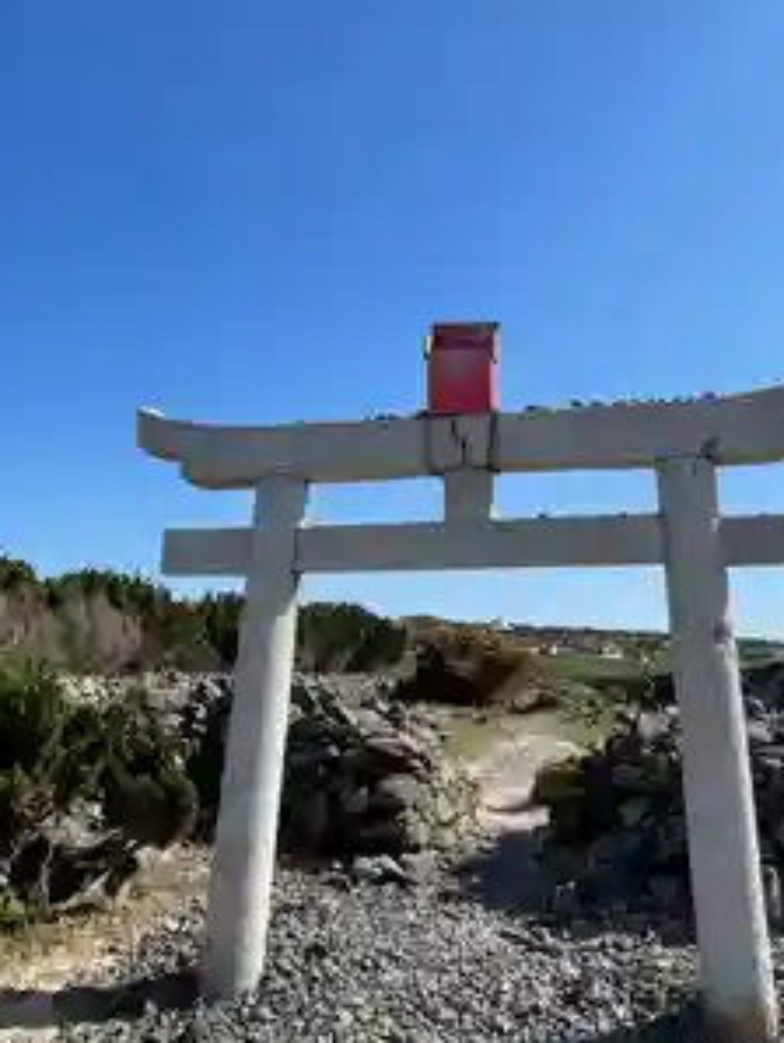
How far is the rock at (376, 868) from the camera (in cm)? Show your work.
Opposite edges: (350, 870), (408, 873)
Real size ≈ 38.1 cm
Apparent size = √((408 − 350)² + (873 − 870)²) = 58 px
Focal length ≈ 1050 px
Distance = focal length × real size ÷ apparent size = 1050 × 38.1 ÷ 58 = 689.7 cm
